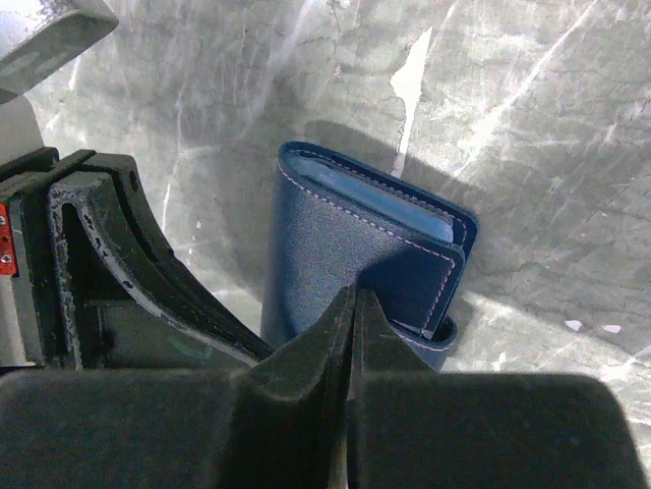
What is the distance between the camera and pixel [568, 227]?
4.7 inches
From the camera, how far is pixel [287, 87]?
6.3 inches
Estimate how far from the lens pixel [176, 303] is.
6.2 inches
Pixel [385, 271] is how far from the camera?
5.7 inches
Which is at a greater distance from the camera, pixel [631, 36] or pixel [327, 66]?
pixel [327, 66]
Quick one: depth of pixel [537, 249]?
5.0 inches
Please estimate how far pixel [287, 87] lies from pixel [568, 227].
4.2 inches
